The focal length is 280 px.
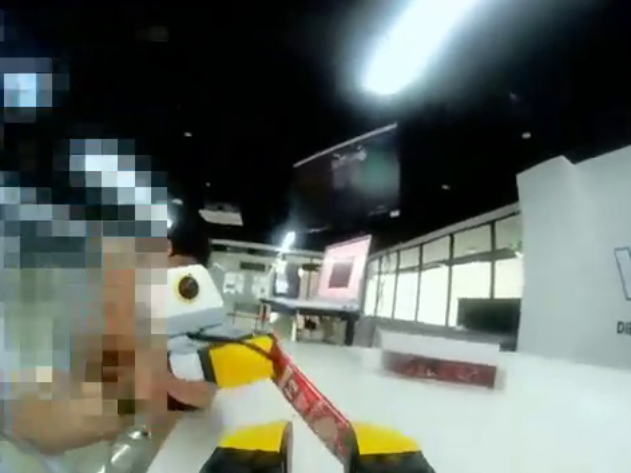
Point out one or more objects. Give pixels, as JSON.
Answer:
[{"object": "coffee pouch", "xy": [314, 408]}]

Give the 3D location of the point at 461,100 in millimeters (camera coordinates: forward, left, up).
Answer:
(2048, -1254, 1261)

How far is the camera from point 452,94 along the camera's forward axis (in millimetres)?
2013

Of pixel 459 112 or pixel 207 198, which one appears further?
pixel 207 198

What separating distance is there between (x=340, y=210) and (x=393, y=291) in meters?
4.294

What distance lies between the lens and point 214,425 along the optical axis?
0.718 ft

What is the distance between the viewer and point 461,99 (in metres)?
2.036

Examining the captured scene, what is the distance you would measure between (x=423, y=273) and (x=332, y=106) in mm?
3410

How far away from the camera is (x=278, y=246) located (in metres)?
5.237

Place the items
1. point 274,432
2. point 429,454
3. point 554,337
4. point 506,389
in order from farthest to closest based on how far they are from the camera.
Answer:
point 554,337, point 506,389, point 429,454, point 274,432

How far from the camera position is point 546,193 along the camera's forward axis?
2.102m

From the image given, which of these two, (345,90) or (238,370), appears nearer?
(238,370)

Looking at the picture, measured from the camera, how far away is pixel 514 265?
2.886 meters

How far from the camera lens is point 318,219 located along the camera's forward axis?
1.129 m

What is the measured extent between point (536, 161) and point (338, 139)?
219.8 cm

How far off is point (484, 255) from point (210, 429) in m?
4.043

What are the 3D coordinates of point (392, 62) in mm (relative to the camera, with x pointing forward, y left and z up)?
(1637, -510, 1239)

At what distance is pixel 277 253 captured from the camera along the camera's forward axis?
5.303 m
